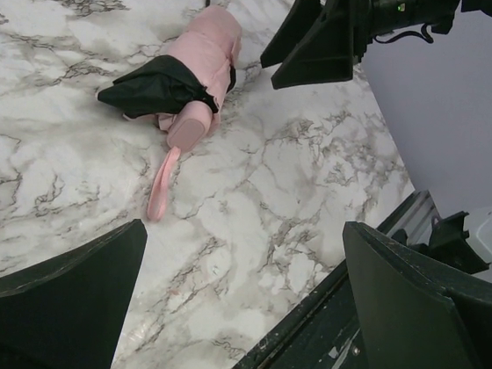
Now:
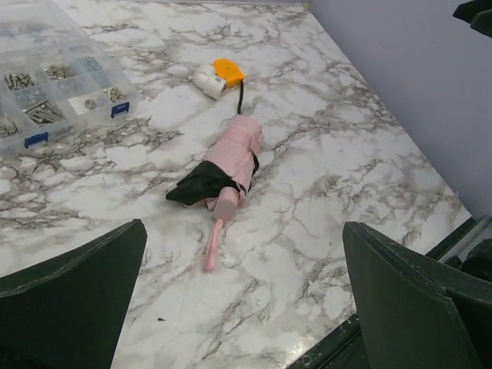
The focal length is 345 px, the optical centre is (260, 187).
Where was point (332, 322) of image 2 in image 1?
[295, 297]
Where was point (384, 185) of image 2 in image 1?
[351, 143]
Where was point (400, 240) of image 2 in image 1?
[360, 206]
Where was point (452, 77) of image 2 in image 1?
[434, 40]
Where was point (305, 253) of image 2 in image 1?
[272, 209]
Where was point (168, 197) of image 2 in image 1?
[101, 97]
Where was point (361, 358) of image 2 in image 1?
[320, 338]
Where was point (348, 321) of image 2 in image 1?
[309, 295]
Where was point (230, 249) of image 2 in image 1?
[185, 192]
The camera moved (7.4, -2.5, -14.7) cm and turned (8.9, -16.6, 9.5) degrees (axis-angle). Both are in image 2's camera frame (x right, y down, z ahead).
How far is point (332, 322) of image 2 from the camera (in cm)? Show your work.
Match in image 1: (295, 297)
Lens distortion: small
Corrected for the turn = (295, 297) rotated by (-8.9, 16.6, -9.5) degrees = (434, 355)
Parallax in x = 434 − 332 = 102 px
Pixels from centre = 434 − 260 = 174 px
Depth = (focal length × move right − pixels from centre × move ahead) ÷ parallax = (345 × 7.4 − 174 × (-14.7)) ÷ 102 = (2553 − (-2557.8)) ÷ 102 = 5110.8 ÷ 102 = 50.1 cm
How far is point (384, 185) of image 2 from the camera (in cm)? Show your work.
Match in image 1: (351, 143)
Lens distortion: small
Corrected for the turn = (351, 143) rotated by (-8.9, 16.6, -9.5) degrees = (463, 170)
Parallax in x = 463 − 384 = 79 px
Pixels from centre = 463 − 260 = 203 px
Depth = (focal length × move right − pixels from centre × move ahead) ÷ parallax = (345 × 7.4 − 203 × (-14.7)) ÷ 79 = (2553 − (-2984.1)) ÷ 79 = 5537.1 ÷ 79 = 70.1 cm
